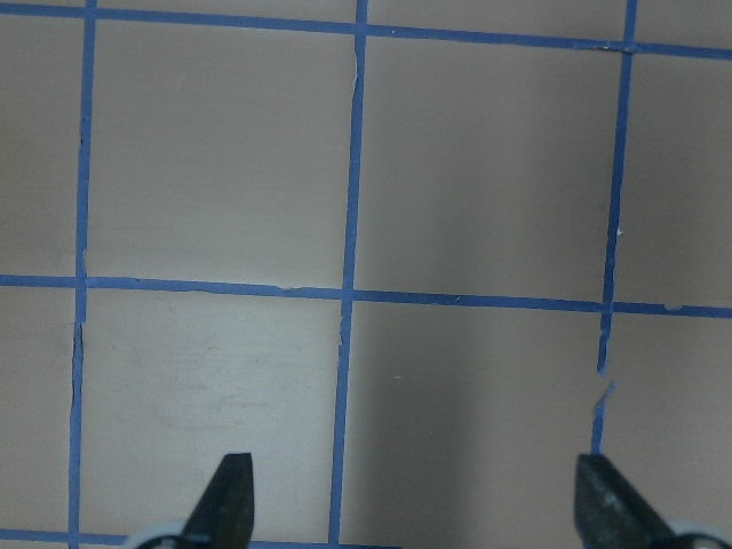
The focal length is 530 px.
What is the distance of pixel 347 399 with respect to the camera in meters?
0.490

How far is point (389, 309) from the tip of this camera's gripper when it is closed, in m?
0.328

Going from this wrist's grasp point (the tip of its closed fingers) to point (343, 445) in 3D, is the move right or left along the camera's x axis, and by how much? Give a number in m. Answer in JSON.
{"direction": "left", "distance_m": 0.036}

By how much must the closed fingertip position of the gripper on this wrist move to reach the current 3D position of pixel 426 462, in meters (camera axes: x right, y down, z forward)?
(0.041, 0.116, 0.334)

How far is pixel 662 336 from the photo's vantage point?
49.4cm

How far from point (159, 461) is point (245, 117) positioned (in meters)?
0.324

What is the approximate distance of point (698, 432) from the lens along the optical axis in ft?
1.637

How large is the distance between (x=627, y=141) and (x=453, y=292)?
0.692 feet

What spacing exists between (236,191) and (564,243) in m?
0.303

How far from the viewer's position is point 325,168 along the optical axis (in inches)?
18.91

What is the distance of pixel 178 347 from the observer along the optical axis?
0.484 meters

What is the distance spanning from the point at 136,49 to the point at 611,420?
1.802 ft

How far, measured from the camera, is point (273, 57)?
47.5cm

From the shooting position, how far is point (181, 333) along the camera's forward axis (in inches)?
19.03

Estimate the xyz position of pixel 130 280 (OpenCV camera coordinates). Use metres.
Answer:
(-0.215, 0.004, 0.480)

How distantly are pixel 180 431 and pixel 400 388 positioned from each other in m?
0.207

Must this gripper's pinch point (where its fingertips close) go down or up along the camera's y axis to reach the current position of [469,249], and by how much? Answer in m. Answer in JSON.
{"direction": "up", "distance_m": 0.082}

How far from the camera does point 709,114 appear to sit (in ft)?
1.596

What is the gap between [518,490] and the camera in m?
0.497

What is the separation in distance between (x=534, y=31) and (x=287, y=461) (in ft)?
1.487

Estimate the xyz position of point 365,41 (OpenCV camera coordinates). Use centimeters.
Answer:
(-0.3, -21.1, 47.6)

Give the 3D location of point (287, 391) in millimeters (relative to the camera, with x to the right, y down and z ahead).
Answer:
(-75, 106, 488)
